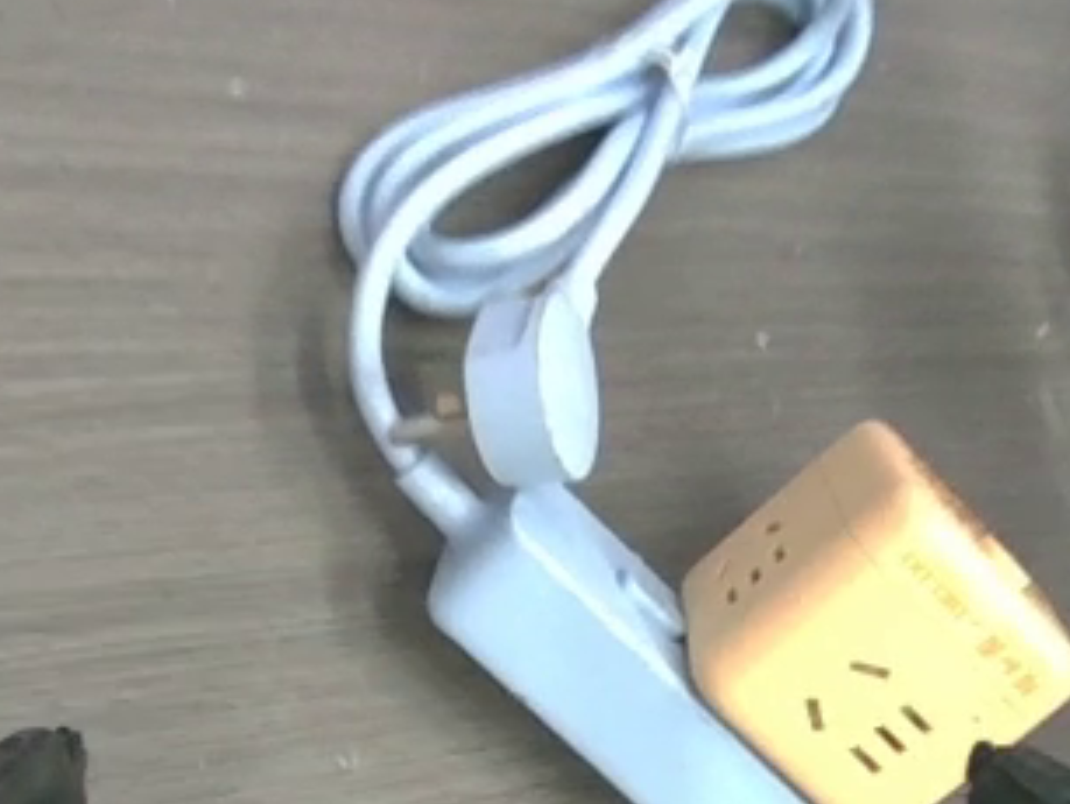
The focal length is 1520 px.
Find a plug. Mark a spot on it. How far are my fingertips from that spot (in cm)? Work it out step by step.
Where the fingertips would meet: at (523, 778), depth ≈ 14.9 cm
Plug: at (882, 655), depth ≈ 28.3 cm
Ahead = object depth - fingertip depth = 28.3 - 14.9 = 13.4 cm
Right of the fingertips ≈ 6.5 cm
Down from the fingertips ≈ -0.7 cm
Distance = √(ahead² + right² + down²) = √(13.4² + 6.5² + (-0.7)²) = 14.9 cm
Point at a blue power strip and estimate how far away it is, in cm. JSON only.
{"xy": [554, 603], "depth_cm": 29.2}
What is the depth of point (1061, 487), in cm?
43.9
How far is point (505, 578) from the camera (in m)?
0.292
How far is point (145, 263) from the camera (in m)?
0.307
